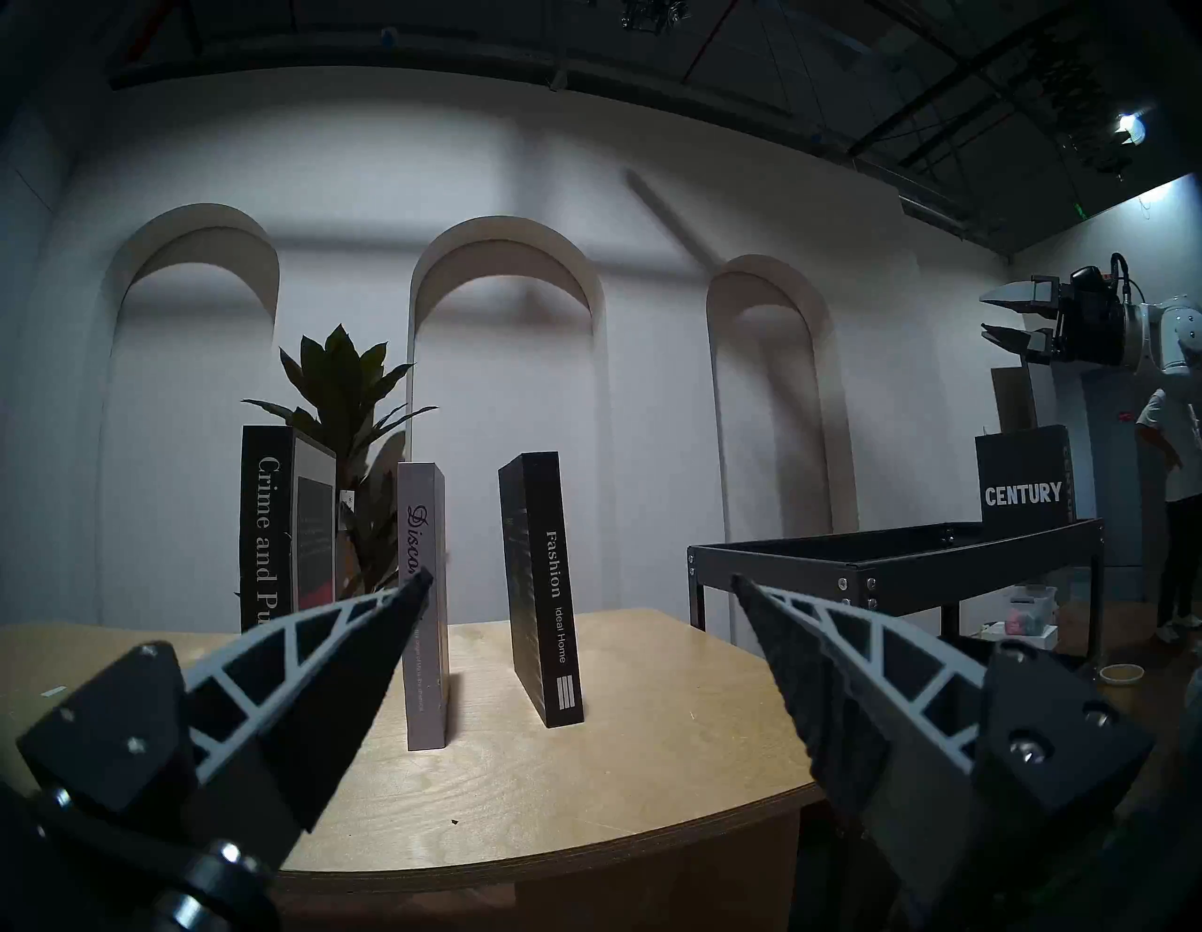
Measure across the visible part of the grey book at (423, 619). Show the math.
True span: about 23.8 cm
Edges: (419, 462), (427, 749)
Apparent span = sqrt((427 - 419)^2 + (749 - 462)^2) = 287 px
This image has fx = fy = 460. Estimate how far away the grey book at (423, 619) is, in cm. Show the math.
Depth = focal length * true span / apparent span = 460 * 23.8 / 287 = 38.1 cm
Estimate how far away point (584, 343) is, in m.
2.077
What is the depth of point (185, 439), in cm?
154.8
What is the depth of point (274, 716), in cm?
6.2
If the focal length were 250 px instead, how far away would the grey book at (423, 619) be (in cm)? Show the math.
Depth = focal length * true span / apparent span = 250 * 23.8 / 287 = 20.7 cm
